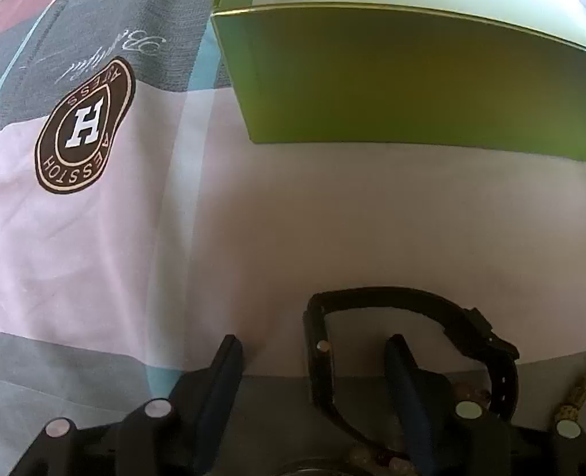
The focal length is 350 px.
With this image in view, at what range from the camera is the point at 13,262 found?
144mm

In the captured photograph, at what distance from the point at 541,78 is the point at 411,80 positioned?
0.049 meters

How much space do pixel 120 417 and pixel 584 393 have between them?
0.654 ft

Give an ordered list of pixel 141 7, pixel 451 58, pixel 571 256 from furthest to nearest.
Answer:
pixel 141 7
pixel 571 256
pixel 451 58

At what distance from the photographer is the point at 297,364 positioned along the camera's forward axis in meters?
0.122

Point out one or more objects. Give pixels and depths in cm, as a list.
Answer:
- black watch (427, 313): 11.9 cm
- brown round logo (82, 130): 16.4 cm
- open green box (427, 89): 11.0 cm

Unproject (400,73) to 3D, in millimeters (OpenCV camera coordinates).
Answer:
(35, -55, 103)

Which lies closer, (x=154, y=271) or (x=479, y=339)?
(x=479, y=339)

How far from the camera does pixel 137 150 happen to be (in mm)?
146

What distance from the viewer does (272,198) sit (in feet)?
0.465

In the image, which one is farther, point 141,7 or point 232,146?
point 141,7

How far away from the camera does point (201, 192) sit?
145 mm

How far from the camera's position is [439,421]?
6.7cm

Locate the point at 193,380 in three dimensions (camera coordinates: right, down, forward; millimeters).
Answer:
(-27, 38, 88)

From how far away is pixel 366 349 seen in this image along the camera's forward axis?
12.1 cm

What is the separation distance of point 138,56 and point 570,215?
236 mm

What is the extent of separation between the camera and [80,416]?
11.9 centimetres

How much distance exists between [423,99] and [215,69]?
10.9 cm
